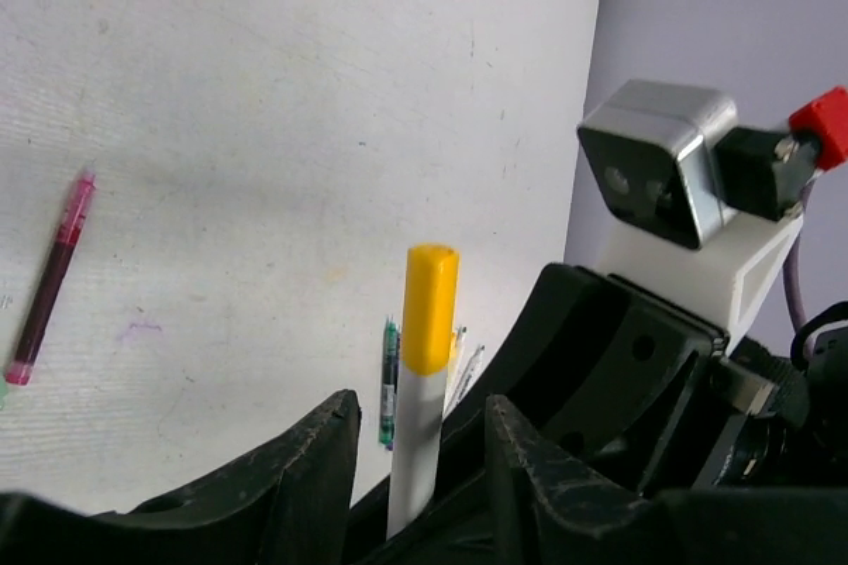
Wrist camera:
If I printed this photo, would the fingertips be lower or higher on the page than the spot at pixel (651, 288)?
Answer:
The fingertips are lower in the photo.
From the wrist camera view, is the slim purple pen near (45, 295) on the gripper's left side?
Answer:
Yes.
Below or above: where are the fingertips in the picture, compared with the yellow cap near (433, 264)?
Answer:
The fingertips appear below the yellow cap near (433, 264) in the picture.
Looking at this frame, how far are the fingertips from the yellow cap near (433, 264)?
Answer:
Distance from the claw tips to the yellow cap near (433, 264) is estimated at 1.6 inches.
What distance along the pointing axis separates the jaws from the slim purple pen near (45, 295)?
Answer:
For the fingertips to be even with the slim purple pen near (45, 295), the arm must advance 4.6 inches.
